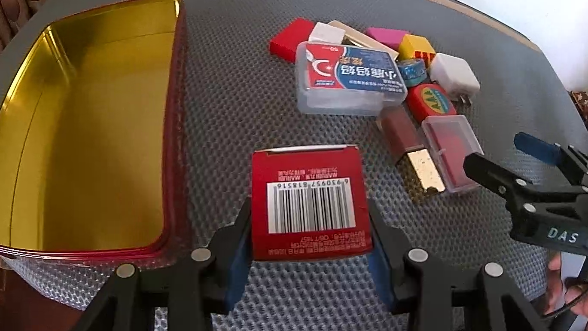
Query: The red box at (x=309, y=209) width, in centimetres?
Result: 4.4 cm.
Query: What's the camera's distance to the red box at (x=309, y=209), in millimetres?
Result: 96 mm.
